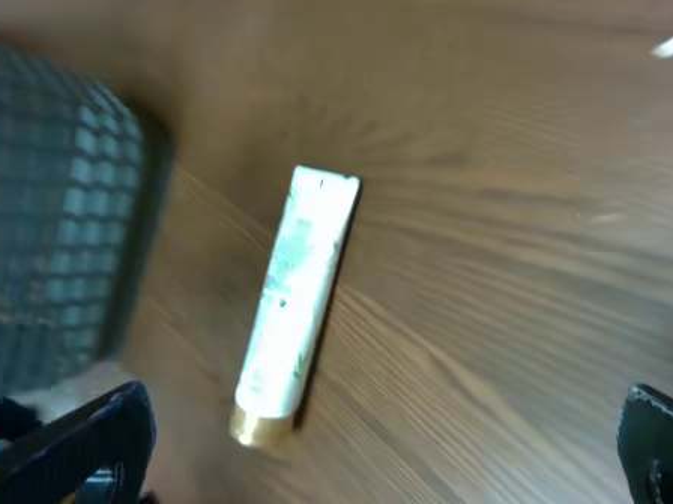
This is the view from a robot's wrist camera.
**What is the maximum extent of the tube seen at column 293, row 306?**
approx. 21.6 cm

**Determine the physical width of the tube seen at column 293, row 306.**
approx. 5.2 cm

